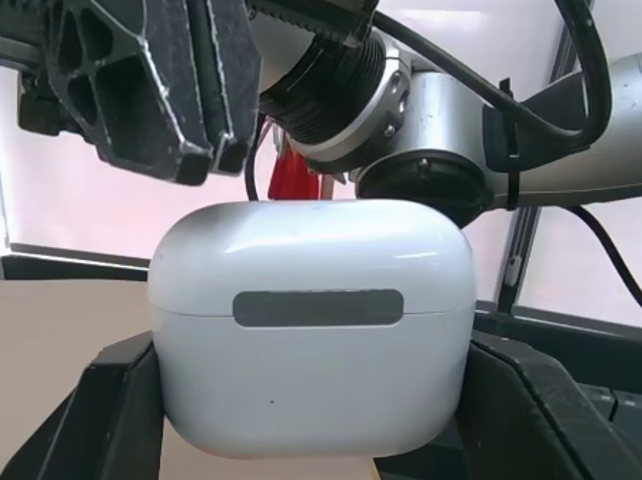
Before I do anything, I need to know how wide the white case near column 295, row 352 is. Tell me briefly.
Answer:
Roughly 4.9 centimetres.
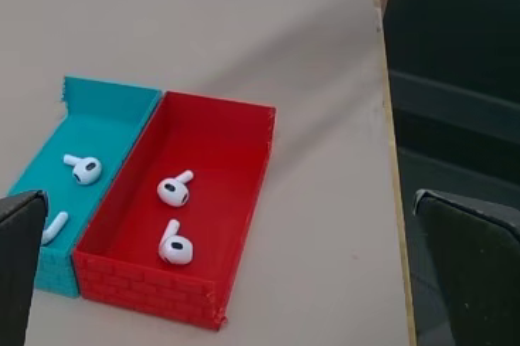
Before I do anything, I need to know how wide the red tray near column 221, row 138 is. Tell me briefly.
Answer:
Roughly 7.7 centimetres.
